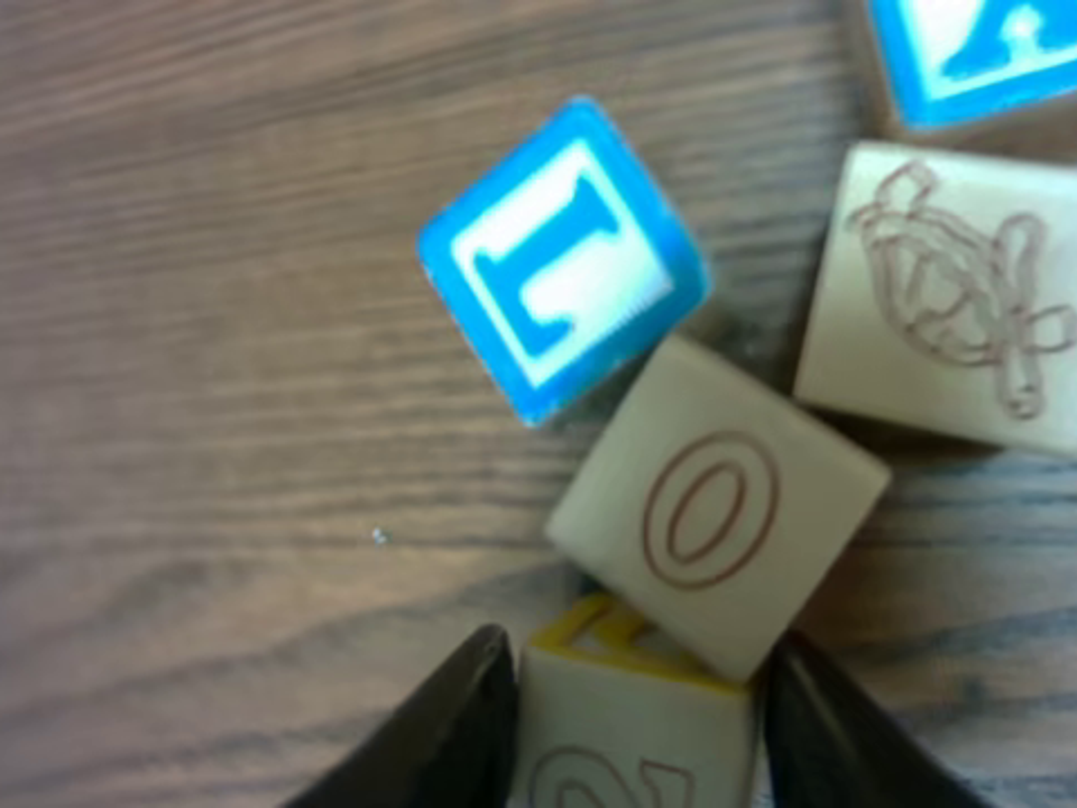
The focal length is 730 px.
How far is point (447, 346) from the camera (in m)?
0.129
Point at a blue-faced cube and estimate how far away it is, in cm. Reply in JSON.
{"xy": [562, 259], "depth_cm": 9.0}
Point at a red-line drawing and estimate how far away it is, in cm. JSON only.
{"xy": [954, 272], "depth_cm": 7.8}
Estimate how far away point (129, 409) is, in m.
0.149
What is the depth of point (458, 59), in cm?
13.0
